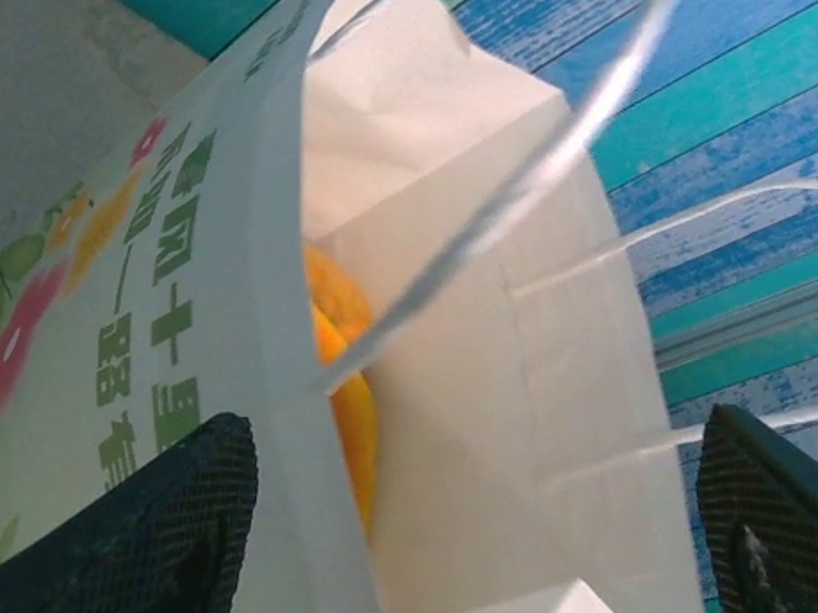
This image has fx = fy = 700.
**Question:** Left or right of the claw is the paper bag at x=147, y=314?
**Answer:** Left.

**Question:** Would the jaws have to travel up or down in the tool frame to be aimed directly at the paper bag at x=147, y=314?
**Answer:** Down.

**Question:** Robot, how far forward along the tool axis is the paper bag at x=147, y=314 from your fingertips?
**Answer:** Around 0.068 m.

